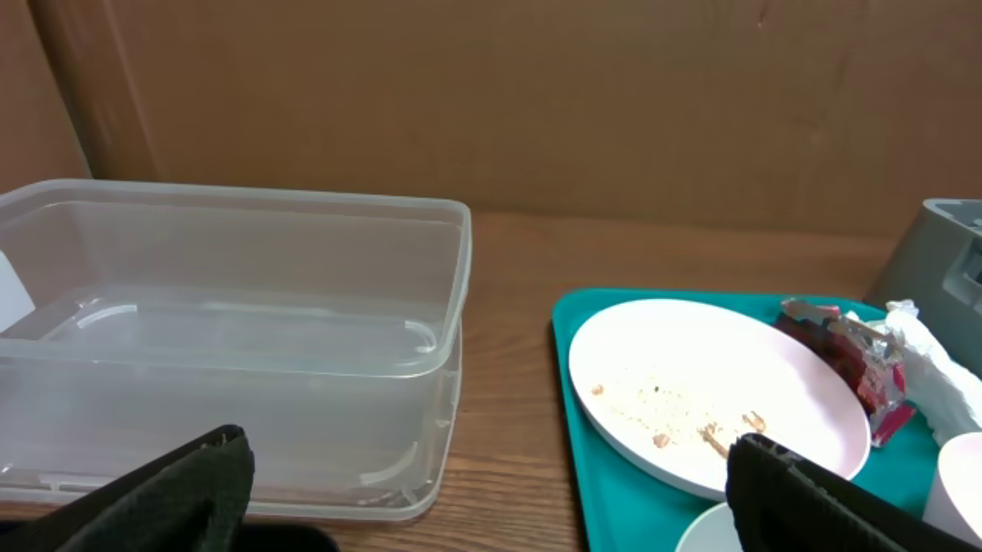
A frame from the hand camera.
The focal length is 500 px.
Would someone who claims the white bowl at (953, 512) lies left of the image centre be mistaken?
Yes.
To centre the plate at (666, 353) in the photo, should the camera be panned right or left?
Right.
If you covered the half of the photo that doesn't show the part of the teal tray at (639, 512), which half would stay visible, left or right?
Right.
